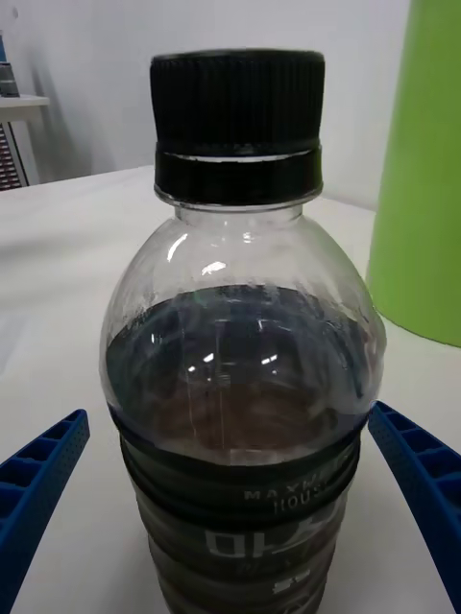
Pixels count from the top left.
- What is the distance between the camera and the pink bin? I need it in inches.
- not in frame
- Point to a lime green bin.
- <423, 172>
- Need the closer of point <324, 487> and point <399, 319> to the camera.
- point <324, 487>
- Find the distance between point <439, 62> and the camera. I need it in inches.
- 8.5in
